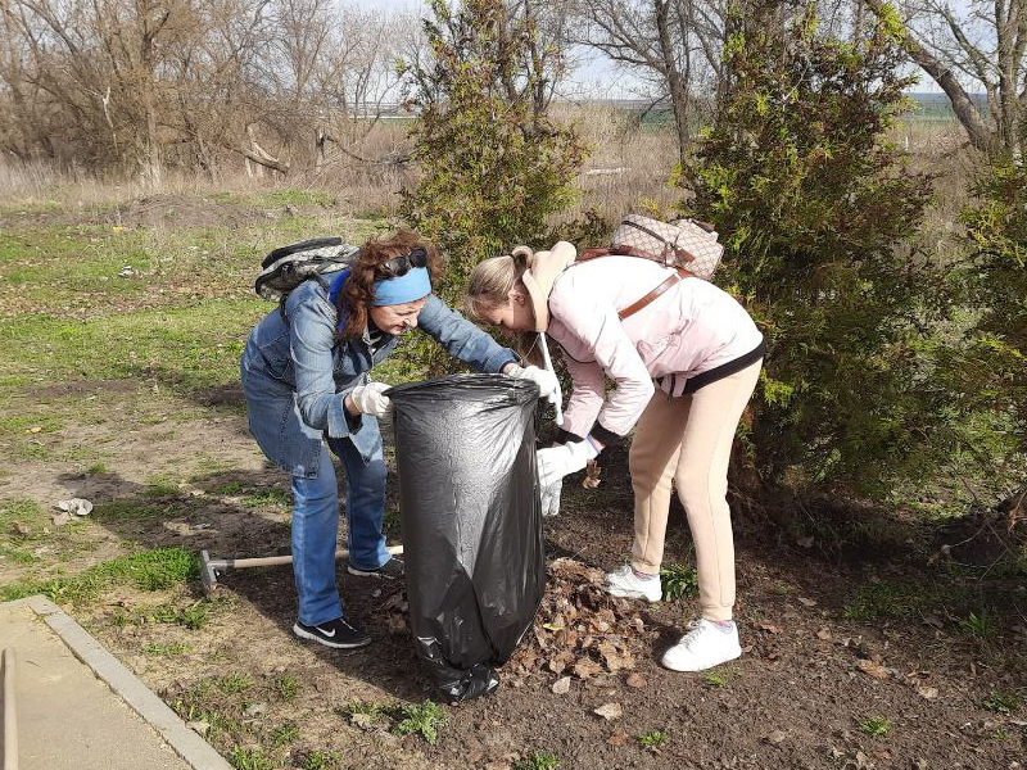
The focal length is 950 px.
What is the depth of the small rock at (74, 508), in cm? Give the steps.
Opposite edges: (56, 504), (93, 509)
Actual size ≈ 19.5 cm
Apparent size = √((93 - 56)² + (509 - 504)²) = 37 px
Distance = focal length · actual size / apparent size = 950 · 19.5 / 37 = 500.7 cm
